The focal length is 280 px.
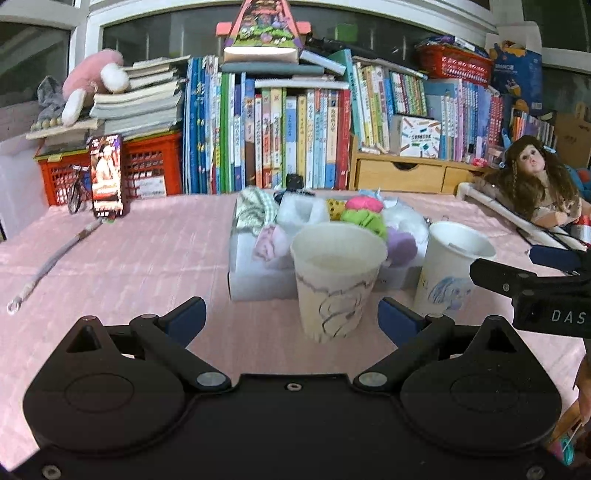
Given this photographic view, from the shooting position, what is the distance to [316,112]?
0.55 metres

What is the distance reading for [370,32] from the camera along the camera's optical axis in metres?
0.67

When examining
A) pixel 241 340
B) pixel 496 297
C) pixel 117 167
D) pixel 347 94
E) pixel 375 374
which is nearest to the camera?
pixel 375 374

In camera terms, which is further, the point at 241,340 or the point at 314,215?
the point at 314,215

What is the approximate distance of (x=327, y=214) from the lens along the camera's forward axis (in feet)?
1.14

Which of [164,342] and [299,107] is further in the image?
[299,107]

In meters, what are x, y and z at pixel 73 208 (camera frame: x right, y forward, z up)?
(-0.478, 0.457, 0.052)

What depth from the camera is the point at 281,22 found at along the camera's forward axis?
0.49 meters

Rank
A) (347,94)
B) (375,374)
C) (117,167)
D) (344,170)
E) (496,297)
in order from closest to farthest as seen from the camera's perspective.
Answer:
(375,374)
(496,297)
(117,167)
(347,94)
(344,170)

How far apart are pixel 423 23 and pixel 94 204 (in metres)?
0.97

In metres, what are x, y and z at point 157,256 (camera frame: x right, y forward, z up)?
(-0.180, 0.334, -0.032)

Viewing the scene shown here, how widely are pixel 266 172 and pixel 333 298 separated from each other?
44.7cm

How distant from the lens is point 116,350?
0.205 feet

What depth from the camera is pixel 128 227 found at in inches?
16.09

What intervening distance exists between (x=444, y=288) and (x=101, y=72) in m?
0.67

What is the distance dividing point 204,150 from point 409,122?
0.45m

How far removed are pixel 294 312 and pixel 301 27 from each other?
616 mm

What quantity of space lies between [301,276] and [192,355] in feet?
0.43

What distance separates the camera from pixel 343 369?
202 mm

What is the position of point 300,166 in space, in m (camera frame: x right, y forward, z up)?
(0.014, 0.609, 0.148)

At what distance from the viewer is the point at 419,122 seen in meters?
0.55

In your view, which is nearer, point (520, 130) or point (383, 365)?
point (383, 365)

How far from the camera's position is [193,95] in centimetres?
46.2
